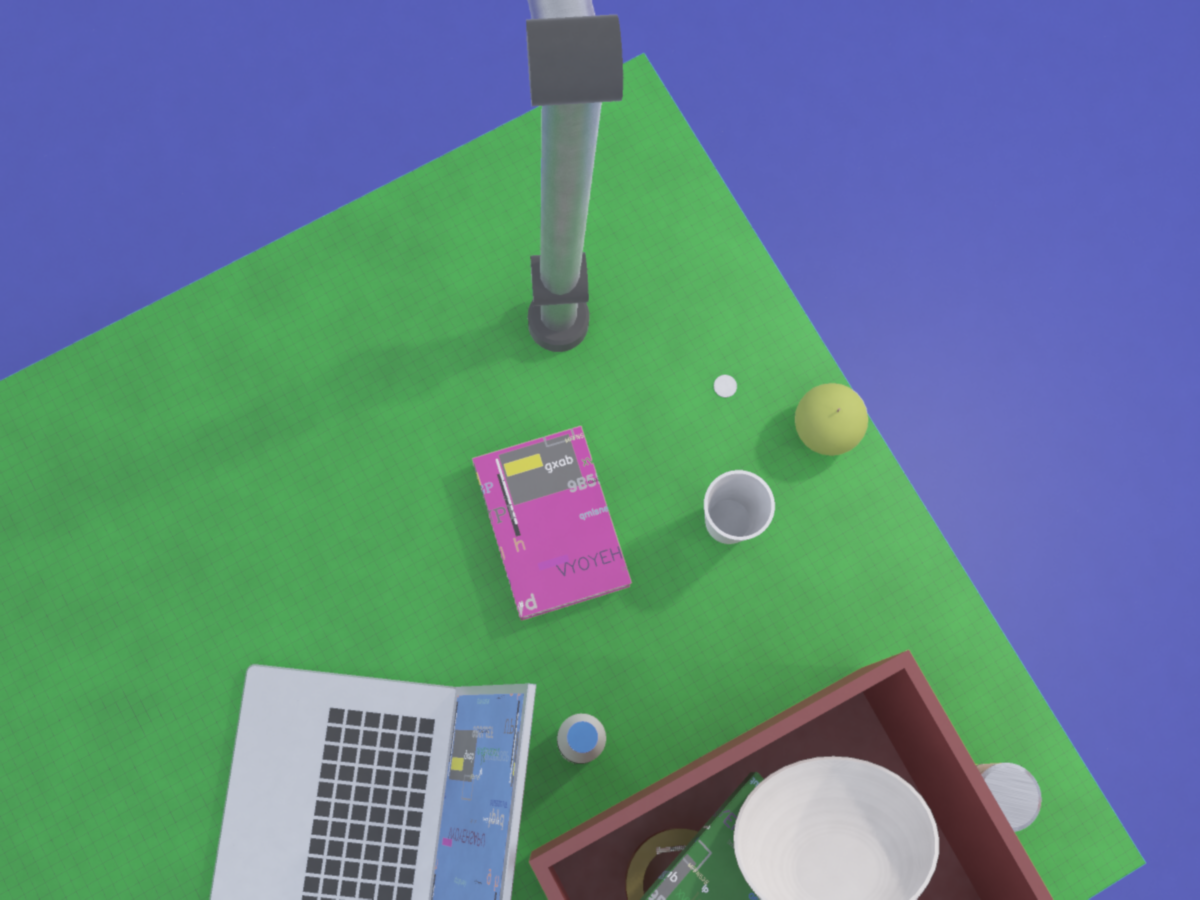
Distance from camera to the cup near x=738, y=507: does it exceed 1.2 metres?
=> yes
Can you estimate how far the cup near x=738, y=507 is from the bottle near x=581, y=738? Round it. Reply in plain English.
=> About 0.3 metres, straight-line.
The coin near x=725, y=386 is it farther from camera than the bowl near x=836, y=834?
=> yes
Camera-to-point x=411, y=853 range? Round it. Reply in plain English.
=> 1.5 metres or so.
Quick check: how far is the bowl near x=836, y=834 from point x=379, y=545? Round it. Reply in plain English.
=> Somewhere around 0.6 metres.
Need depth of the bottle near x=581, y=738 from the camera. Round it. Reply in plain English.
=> Around 1.5 metres.
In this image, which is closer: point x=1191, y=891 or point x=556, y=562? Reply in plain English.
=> That's point x=556, y=562.
